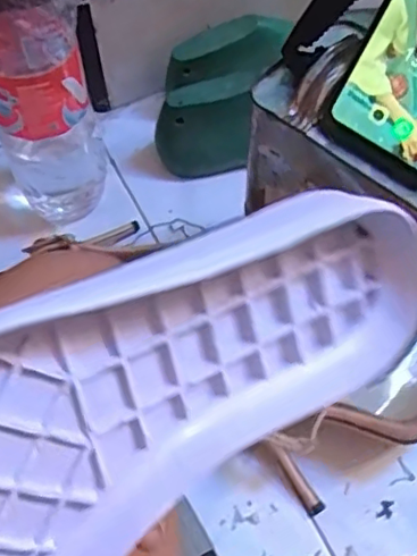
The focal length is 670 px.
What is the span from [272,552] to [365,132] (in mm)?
313

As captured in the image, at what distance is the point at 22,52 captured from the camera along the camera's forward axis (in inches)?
21.37

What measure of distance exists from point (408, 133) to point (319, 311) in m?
0.17

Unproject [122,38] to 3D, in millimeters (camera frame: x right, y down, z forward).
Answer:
(-87, -244, 661)

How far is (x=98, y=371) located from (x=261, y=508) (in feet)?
1.15

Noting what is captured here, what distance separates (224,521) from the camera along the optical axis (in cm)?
52.4

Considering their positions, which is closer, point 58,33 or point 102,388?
point 102,388

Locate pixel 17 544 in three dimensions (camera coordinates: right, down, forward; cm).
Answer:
(-5.8, 7.9, 21.4)

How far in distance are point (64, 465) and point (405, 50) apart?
28.9 cm

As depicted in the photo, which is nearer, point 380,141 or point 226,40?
point 380,141

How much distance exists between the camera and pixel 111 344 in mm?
216

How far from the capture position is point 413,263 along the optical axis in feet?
0.90

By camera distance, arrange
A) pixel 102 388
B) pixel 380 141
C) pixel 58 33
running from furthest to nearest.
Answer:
pixel 58 33, pixel 380 141, pixel 102 388

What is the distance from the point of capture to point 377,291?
0.28 metres

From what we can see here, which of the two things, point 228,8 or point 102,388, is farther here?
point 228,8

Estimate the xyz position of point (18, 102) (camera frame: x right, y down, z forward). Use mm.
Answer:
(-145, -135, 506)

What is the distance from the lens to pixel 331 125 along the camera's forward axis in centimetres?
40.8

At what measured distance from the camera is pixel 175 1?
652mm

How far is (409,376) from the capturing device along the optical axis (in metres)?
0.59

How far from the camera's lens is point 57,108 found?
1.734ft

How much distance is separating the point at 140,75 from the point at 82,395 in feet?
1.83

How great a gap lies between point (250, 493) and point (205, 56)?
0.40 metres

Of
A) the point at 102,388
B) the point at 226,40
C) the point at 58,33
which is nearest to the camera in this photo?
the point at 102,388
